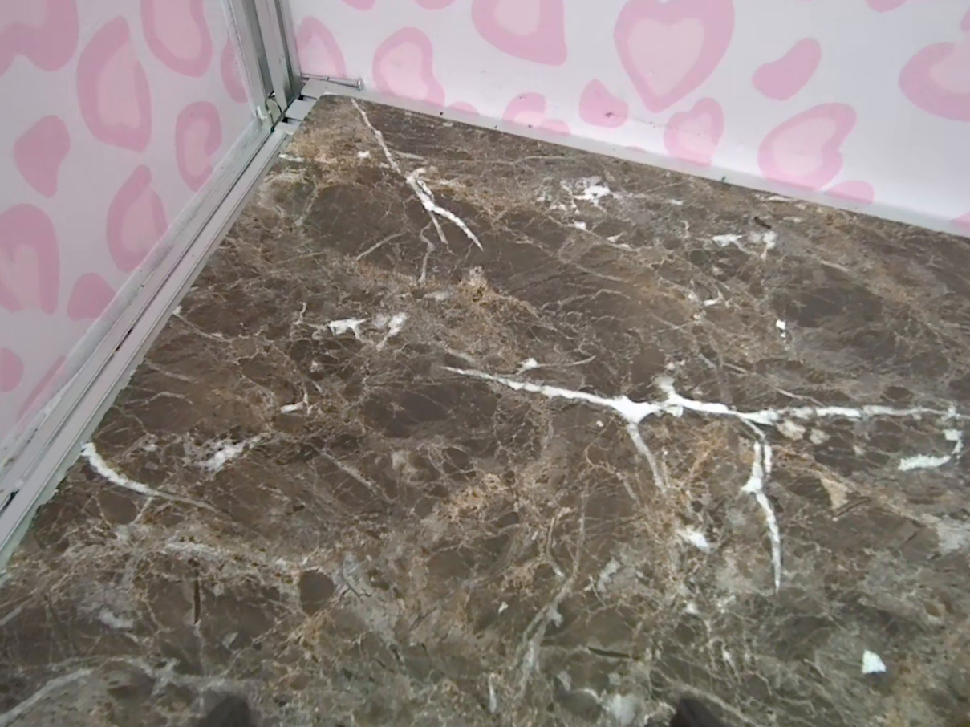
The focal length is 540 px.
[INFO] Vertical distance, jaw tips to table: 5.1 inches
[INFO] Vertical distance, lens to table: 9.3 inches
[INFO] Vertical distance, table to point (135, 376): 0.0 inches
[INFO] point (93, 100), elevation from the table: 1.9 inches
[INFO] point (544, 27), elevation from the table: 1.9 inches
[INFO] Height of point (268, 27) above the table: 1.1 inches
